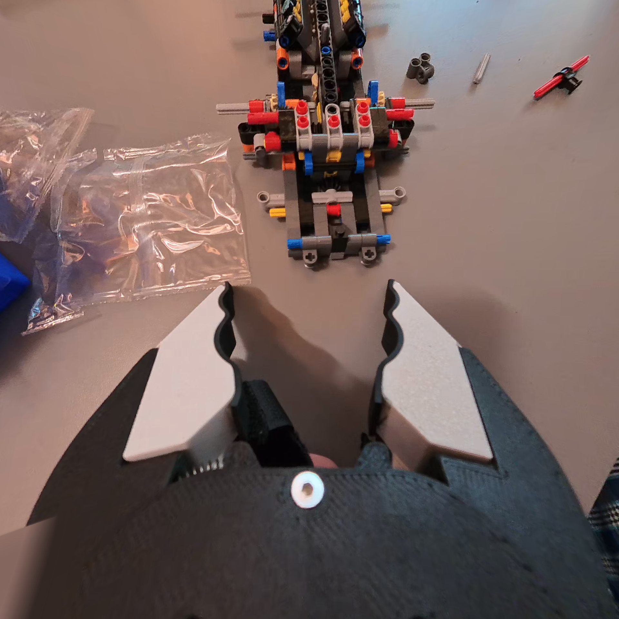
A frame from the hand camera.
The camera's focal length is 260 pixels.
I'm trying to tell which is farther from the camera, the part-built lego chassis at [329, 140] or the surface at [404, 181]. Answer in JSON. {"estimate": "surface at [404, 181]"}
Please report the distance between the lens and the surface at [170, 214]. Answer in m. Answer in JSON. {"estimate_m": 0.162}
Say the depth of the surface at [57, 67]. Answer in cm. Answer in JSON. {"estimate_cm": 18.7}
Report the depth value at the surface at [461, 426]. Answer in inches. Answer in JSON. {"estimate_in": 2.5}
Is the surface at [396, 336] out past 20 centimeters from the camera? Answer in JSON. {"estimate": false}
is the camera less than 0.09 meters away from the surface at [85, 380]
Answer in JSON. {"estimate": false}
